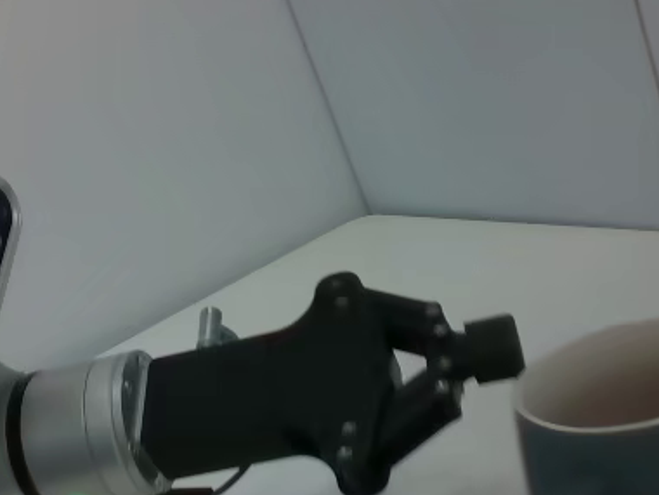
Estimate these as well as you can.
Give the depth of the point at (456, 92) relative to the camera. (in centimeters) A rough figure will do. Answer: 81 cm.
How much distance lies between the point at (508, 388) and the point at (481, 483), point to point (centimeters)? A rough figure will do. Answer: 9 cm.
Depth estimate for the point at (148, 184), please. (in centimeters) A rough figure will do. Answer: 91 cm.
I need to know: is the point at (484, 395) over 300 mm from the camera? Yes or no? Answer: Yes.
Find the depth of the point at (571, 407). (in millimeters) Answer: 370 mm.
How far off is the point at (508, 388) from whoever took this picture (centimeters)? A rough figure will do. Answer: 57 cm.
